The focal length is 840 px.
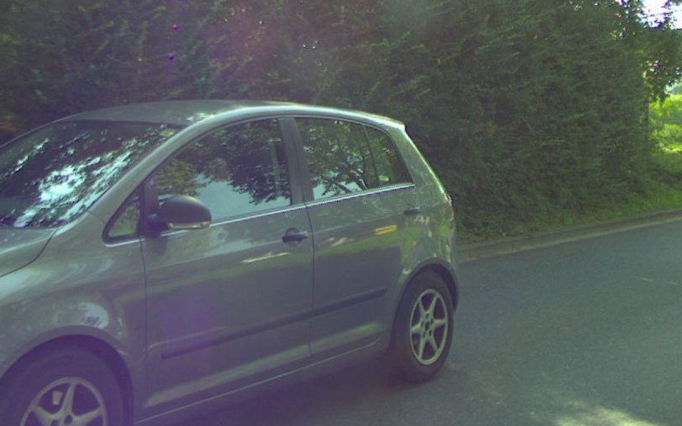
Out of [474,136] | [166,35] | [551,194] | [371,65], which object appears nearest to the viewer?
[166,35]

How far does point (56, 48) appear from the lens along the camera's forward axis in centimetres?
701

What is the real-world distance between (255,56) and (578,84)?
698cm

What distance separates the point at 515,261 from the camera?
9.45m

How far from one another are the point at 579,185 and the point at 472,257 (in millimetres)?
4962

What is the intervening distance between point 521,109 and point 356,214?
761 cm

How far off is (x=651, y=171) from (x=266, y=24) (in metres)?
10.6

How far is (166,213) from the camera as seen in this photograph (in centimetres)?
506

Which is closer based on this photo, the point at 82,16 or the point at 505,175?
the point at 82,16

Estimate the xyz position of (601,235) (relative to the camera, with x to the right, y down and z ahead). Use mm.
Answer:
(3221, 218, 11814)

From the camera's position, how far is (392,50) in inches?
360

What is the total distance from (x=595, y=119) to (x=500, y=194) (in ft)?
11.8

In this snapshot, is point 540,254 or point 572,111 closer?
point 540,254

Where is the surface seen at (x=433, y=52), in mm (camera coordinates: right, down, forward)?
(1017, -1763, 9851)

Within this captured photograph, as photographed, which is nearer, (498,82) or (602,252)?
(602,252)

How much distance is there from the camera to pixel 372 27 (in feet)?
29.8

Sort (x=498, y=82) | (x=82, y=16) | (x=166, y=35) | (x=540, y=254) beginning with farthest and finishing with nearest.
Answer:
(x=498, y=82) > (x=540, y=254) > (x=166, y=35) > (x=82, y=16)

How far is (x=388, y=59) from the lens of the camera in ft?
31.5

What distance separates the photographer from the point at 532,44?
11.9 m

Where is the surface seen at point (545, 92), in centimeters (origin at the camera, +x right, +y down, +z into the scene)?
(285, -170, 1289)

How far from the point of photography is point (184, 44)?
22.5 ft

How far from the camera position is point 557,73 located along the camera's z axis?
1268 cm

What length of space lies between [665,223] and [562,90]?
7.96 feet
